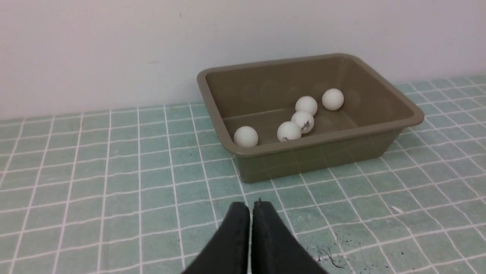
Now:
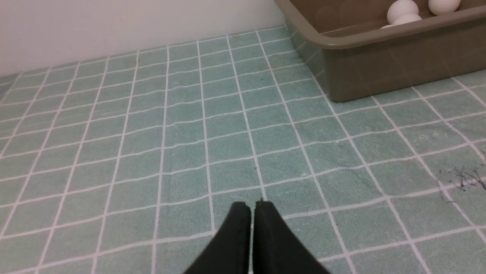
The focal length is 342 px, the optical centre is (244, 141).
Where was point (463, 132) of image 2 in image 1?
[327, 216]
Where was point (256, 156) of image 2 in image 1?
[180, 229]
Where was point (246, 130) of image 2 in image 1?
[174, 204]
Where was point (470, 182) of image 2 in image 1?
[324, 258]
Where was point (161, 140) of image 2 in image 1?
[101, 210]
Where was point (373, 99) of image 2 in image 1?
[271, 182]
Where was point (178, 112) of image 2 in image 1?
[117, 182]
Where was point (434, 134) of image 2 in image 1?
[307, 217]
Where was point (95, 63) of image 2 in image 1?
[39, 122]
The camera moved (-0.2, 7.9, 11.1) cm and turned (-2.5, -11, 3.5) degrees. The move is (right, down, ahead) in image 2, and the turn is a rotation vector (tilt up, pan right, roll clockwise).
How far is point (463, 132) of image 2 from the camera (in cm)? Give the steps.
Same point in image 1: (327, 216)
Lens distortion: small
Corrected for the turn = (327, 216) rotated by (2.5, 11, -3.5) degrees = (404, 198)
Shift in y = 198 − 132 = 66 px
Pixels from centre = 198 − 141 = 57 px
Depth = (focal length × move down − pixels from centre × move ahead) ÷ shift = (342 × 7.9 − 57 × 11.1) ÷ 66 = (2701.8 − 632.7) ÷ 66 = 2069.1 ÷ 66 = 31.3 cm
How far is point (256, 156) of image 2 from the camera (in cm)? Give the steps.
Same point in image 1: (180, 229)
Lens distortion: small
Corrected for the turn = (180, 229) rotated by (2.5, 11, -3.5) degrees = (252, 214)
Shift in y = 214 − 156 = 58 px
Pixels from centre = 214 − 141 = 73 px
Depth = (focal length × move down − pixels from centre × move ahead) ÷ shift = (342 × 7.9 − 73 × 11.1) ÷ 58 = (2701.8 − 810.3) ÷ 58 = 1891.5 ÷ 58 = 32.6 cm
